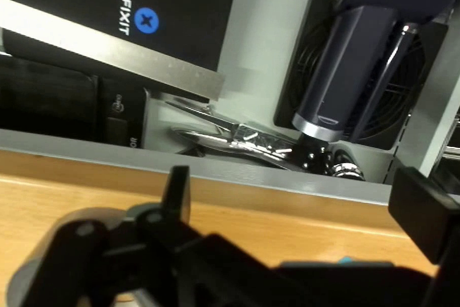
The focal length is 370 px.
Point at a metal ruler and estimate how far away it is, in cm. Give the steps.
Position in the image: (62, 31)
Endpoints: (56, 46), (65, 20)
Size in the image = √((65 − 56)² + (46 − 20)²) = 28 px
True size ≈ 2.5 cm
Distance = focal length × true size ÷ size in the image = 370 × 2.5 ÷ 28 = 33.0 cm
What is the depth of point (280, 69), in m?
0.386
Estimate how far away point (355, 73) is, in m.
0.340
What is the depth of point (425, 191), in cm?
13.8
